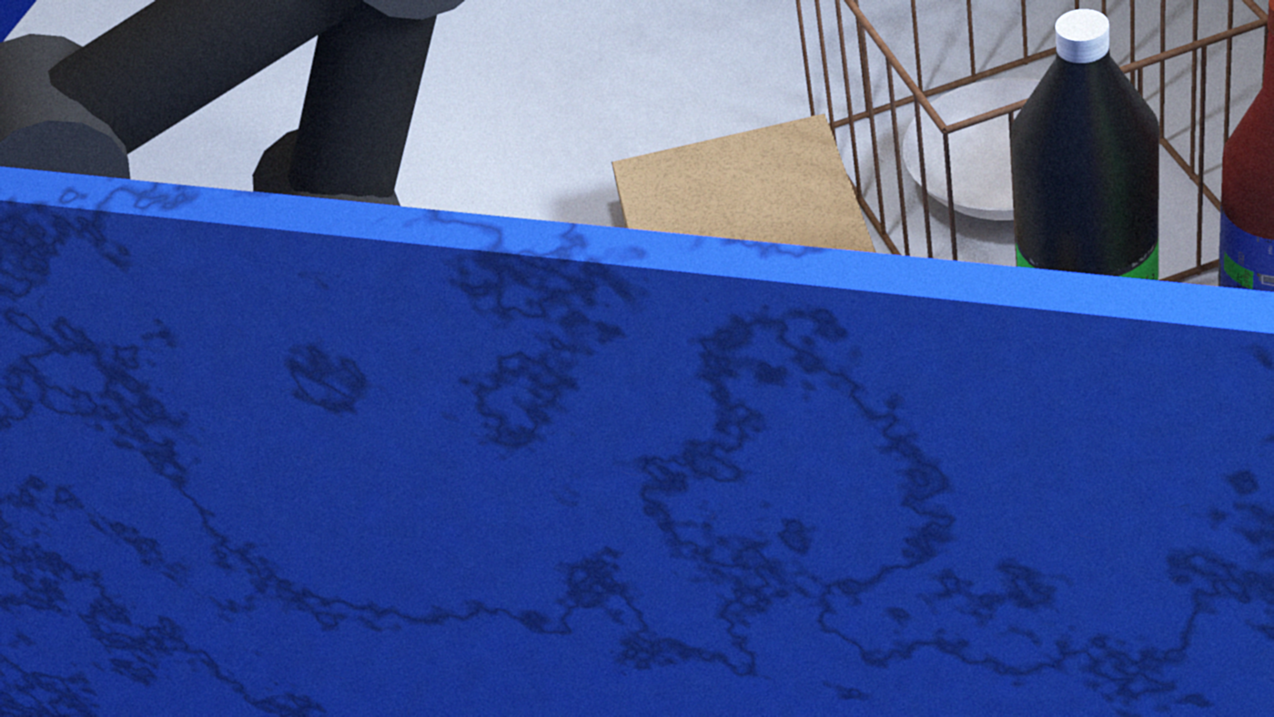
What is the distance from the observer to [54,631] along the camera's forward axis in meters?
1.150

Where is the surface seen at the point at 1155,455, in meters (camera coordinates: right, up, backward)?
(0.188, -0.035, -0.797)

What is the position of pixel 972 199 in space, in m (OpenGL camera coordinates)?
(0.250, 0.118, -1.639)

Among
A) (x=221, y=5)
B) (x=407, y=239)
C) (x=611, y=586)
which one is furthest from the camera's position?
(x=221, y=5)

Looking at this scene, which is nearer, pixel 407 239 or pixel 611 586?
pixel 407 239

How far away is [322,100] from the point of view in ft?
4.765

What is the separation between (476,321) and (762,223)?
2.421 feet

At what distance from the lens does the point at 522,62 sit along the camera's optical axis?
186.1 centimetres

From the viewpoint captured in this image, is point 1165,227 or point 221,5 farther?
point 1165,227

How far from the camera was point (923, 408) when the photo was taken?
818mm

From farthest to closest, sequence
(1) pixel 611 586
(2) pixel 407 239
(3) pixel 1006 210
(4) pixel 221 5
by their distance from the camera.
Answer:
(3) pixel 1006 210
(4) pixel 221 5
(1) pixel 611 586
(2) pixel 407 239

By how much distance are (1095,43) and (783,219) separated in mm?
366

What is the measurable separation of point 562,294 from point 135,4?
51.06 inches

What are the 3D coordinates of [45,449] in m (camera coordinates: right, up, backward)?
(-0.276, -0.043, -1.028)

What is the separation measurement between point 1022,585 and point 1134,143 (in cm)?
49.1

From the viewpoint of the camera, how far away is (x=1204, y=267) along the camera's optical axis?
1.547 metres

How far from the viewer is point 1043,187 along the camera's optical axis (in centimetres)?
131.1

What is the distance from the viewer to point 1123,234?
1.326 metres

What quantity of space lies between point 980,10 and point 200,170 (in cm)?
65.8

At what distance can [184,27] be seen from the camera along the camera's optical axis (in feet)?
4.552

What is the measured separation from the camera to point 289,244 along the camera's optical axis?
0.867 m

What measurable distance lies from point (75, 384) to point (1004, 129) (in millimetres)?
897
